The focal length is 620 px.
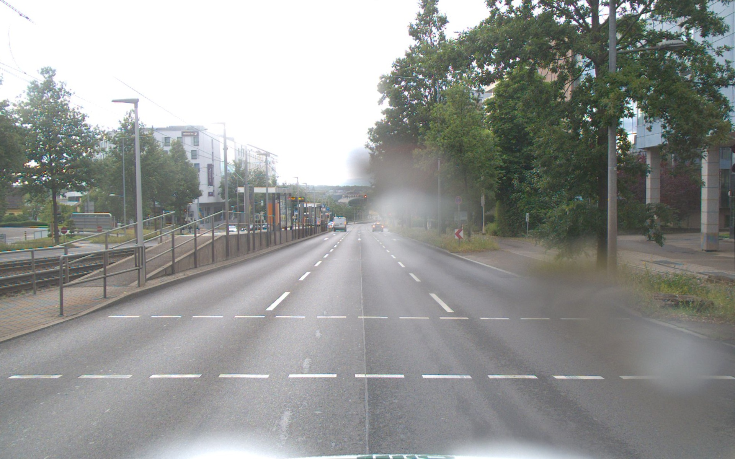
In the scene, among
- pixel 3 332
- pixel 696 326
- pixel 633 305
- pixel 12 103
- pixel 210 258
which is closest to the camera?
pixel 3 332

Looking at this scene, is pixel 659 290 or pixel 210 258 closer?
pixel 659 290

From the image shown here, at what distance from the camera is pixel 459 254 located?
31.2 m

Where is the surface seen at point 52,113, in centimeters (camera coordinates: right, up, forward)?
(-2619, 869, 5037)

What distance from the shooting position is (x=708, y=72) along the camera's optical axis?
15.8 metres

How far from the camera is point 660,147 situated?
15602 mm

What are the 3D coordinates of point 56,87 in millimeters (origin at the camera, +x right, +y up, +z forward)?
(-26663, 11112, 52050)

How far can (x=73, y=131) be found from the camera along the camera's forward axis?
5105 cm

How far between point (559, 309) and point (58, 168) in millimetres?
47216

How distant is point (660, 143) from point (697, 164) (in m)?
1.45

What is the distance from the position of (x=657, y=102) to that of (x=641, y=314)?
5.22 m

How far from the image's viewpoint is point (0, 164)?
3952 centimetres

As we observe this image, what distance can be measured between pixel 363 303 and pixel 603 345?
5.15m

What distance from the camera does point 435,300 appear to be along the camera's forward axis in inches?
502

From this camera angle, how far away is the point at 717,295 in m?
11.8

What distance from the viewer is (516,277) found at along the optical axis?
19.0 meters

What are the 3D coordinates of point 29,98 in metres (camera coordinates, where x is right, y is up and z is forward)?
(-28.11, 9.93, 50.54)

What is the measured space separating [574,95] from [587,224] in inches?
125

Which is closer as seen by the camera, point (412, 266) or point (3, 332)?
point (3, 332)

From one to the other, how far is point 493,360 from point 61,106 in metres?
53.6

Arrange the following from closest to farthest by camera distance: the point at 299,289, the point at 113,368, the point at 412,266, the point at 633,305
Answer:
the point at 113,368 < the point at 633,305 < the point at 299,289 < the point at 412,266

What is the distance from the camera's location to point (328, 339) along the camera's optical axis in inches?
330
